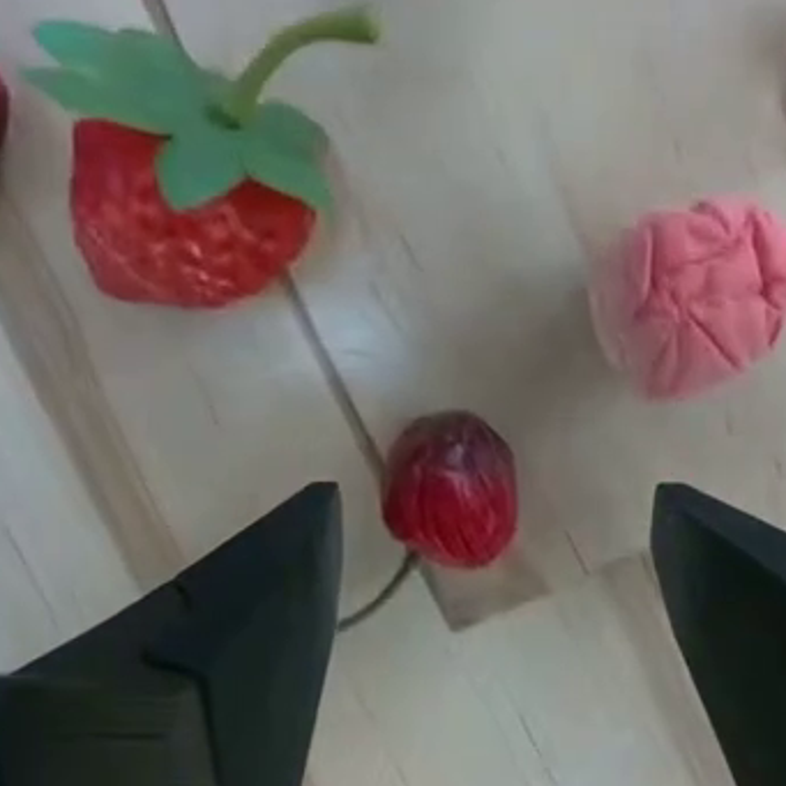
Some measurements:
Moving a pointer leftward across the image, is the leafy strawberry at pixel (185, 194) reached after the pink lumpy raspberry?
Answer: yes
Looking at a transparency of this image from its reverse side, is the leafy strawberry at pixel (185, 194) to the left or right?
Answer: right
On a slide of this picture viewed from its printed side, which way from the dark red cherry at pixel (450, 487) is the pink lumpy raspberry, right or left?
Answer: right
